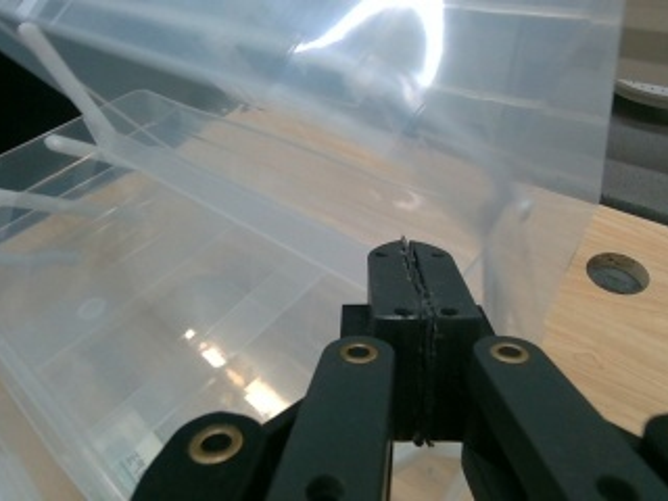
The spot at pixel (424, 303) and the spot at pixel (618, 393): which of them is farther from the lens? Answer in a sentence.
Answer: Of the spot at pixel (424, 303) and the spot at pixel (618, 393), the more remote from the camera is the spot at pixel (618, 393).
Is the spot at pixel (545, 307) less than 79 centimetres away from where the picture was taken? True or false?
Answer: true
Of the spot at pixel (343, 435) and the spot at pixel (364, 320), which sits deeper in the scene? Answer in a sentence.
Answer: Between the spot at pixel (343, 435) and the spot at pixel (364, 320), the more distant from the lens is the spot at pixel (364, 320).
How far is the spot at pixel (658, 368) from where the picture was taken? Answer in a sentence.
Answer: Seen from the camera, the spot at pixel (658, 368) lies at a depth of 30.3 centimetres.
